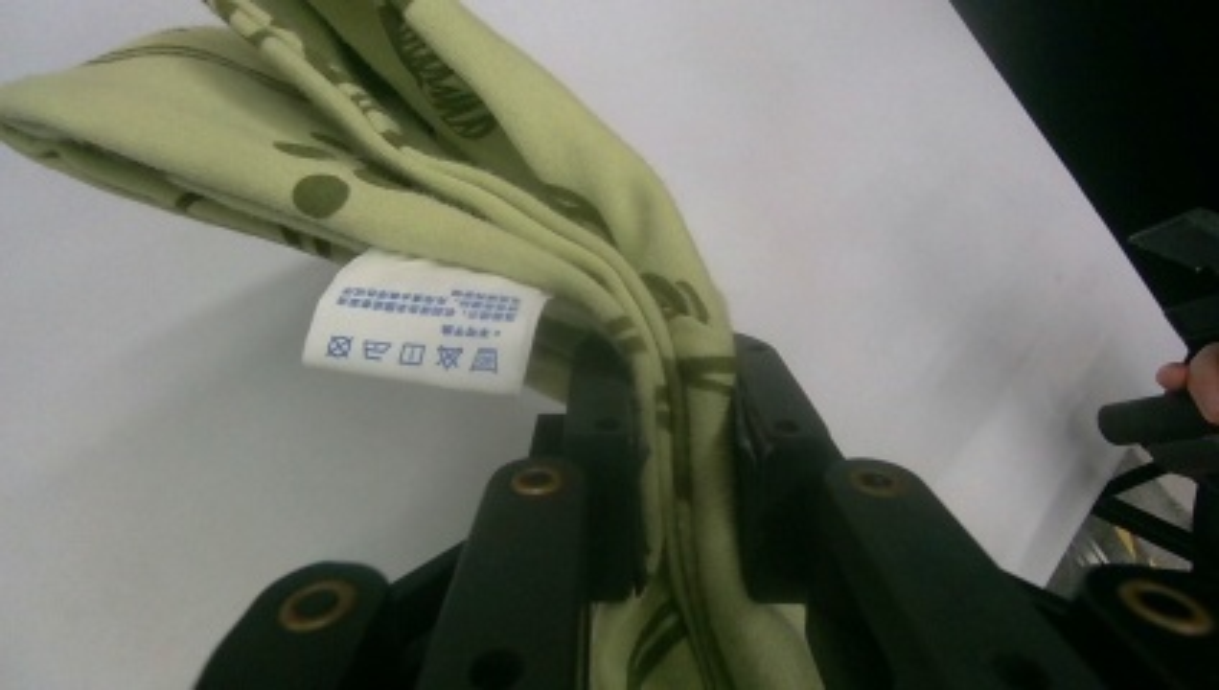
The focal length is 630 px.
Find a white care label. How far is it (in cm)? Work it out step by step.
Location: (424, 317)
Edge pixels: (414, 379), (433, 266)
Apparent size = √((433 - 414)² + (379 - 266)²) = 115 px
True size ≈ 1.6 cm
Depth = focal length × true size / apparent size = 630 × 1.6 / 115 = 8.8 cm
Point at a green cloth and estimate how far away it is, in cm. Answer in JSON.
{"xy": [432, 130], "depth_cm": 11.5}
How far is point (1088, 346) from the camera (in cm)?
41.3
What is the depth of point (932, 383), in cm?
34.2
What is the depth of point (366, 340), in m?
0.082
